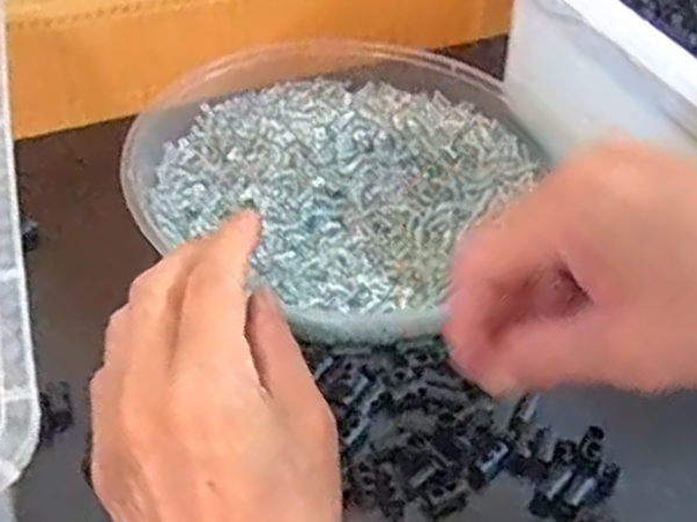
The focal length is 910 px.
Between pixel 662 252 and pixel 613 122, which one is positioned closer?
pixel 662 252

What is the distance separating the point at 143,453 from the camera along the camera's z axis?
283 millimetres

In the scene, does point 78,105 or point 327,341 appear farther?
point 78,105

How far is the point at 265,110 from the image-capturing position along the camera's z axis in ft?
1.752

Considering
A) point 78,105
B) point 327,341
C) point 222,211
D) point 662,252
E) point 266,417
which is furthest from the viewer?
point 78,105

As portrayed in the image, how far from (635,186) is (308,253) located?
21.1 cm

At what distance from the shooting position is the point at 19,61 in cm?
49.6

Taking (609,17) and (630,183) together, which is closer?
(630,183)

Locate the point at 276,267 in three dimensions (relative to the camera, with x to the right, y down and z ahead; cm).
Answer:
(-3.5, 0.3, 44.1)

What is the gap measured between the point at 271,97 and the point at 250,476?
31.6 centimetres

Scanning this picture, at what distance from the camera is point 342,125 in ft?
1.582

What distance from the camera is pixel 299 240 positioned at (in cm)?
45.3

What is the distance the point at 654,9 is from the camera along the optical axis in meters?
0.504

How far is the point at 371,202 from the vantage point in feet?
1.547

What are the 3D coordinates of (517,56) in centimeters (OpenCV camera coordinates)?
(10.1, -12.3, 54.7)

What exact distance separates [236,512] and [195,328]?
59mm

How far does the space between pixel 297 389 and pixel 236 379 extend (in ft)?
0.108

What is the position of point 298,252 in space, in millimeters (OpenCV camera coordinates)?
(-25, -4, 448)

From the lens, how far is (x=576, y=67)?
0.496 m

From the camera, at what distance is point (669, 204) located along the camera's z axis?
0.263 m

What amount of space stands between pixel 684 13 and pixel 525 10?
0.087 m

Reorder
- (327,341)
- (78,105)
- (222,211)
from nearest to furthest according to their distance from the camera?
(327,341) → (222,211) → (78,105)

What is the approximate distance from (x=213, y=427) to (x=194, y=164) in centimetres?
26.1
